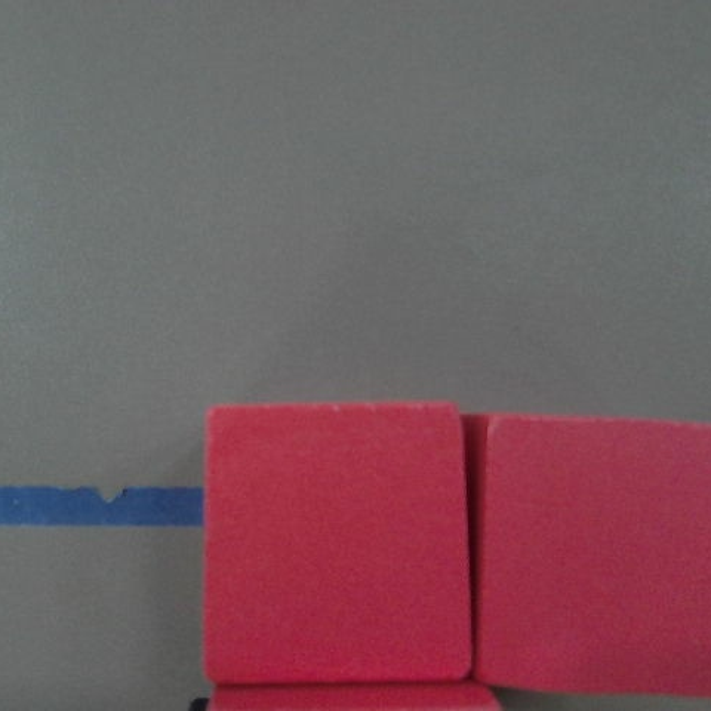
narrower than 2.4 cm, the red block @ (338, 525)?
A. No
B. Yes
A. No

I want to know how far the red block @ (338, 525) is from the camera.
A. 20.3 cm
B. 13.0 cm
B. 13.0 cm

